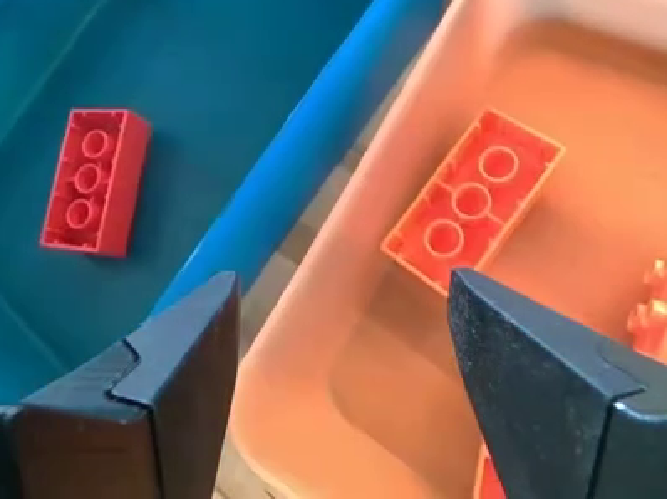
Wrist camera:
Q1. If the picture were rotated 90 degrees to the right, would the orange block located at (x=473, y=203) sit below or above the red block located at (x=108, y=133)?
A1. Below

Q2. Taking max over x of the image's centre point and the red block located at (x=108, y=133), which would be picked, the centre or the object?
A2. The centre

